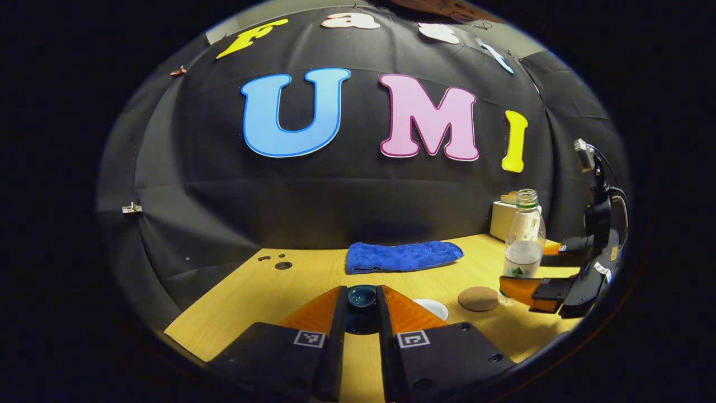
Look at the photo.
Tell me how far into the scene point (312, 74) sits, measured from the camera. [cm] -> Close to 37.3 centimeters.
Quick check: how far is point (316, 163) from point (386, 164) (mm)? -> About 193 millimeters apart.
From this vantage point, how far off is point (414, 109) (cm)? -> I'd estimate 42.9 centimeters.
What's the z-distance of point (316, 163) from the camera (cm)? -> Looks like 46.2 centimeters.
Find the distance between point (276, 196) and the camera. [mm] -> It's roughly 483 millimeters from the lens.
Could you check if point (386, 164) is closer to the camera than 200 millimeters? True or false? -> False.
